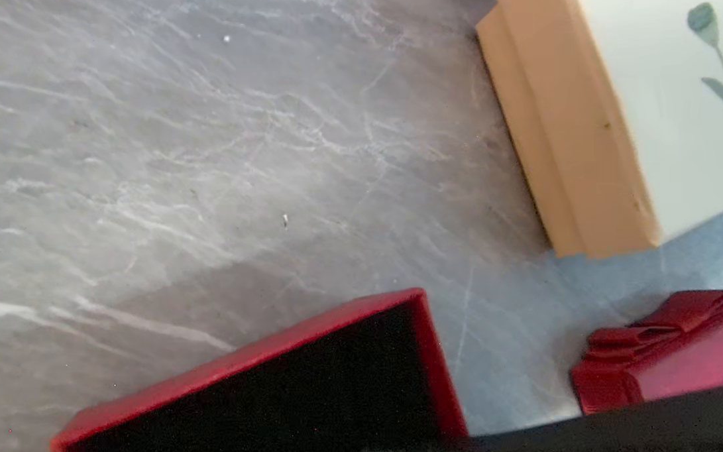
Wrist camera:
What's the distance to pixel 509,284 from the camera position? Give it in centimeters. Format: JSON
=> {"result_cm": 16.4}
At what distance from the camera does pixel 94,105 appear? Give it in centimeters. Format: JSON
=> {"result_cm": 11.0}
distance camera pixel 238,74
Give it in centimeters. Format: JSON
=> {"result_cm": 13.2}
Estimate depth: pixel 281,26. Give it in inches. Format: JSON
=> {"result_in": 5.6}
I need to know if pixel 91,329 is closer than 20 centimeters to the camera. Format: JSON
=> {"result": true}
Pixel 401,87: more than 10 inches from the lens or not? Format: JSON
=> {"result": false}
